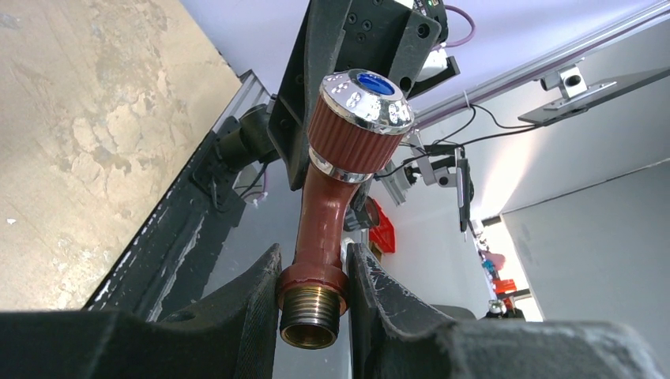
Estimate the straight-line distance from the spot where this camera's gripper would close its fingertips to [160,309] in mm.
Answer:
337

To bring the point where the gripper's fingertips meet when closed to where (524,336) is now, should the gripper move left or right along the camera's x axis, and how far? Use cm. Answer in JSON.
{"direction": "right", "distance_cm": 2.6}

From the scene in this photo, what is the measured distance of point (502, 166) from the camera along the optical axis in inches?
106.51

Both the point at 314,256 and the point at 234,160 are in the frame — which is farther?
the point at 234,160

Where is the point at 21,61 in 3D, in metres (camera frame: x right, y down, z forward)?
(-0.345, -0.142, 0.365)

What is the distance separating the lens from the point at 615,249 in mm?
2560

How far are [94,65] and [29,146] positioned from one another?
156 millimetres

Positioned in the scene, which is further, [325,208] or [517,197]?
[517,197]

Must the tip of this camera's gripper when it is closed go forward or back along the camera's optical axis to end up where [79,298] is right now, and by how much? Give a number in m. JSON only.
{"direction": "forward", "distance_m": 0.185}

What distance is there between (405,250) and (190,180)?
2823 mm

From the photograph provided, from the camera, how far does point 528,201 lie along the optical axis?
305.0 centimetres

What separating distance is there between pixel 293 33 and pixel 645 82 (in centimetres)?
67.8

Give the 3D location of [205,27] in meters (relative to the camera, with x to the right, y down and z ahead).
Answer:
(-0.294, -0.362, 0.737)

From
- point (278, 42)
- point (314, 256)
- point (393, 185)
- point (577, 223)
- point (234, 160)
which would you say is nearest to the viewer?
point (314, 256)

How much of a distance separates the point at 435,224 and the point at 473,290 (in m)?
0.69

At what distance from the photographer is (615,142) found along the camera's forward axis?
2.53 m

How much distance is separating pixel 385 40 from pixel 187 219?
0.39m

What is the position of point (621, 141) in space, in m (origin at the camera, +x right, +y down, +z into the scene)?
(2.117, -0.384, 2.525)

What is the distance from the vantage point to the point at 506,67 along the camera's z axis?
74.3cm

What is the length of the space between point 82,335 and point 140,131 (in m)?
0.51

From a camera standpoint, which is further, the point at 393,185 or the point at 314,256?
the point at 393,185

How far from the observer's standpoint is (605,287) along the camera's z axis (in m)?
2.46

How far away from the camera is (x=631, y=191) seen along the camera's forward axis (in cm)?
272.8

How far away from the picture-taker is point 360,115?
115 mm

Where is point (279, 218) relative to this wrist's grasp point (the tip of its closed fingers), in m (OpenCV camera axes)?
(-0.115, 0.026, 0.536)

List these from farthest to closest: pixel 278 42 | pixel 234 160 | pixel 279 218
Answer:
1. pixel 278 42
2. pixel 279 218
3. pixel 234 160

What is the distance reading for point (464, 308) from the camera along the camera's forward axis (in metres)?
2.63
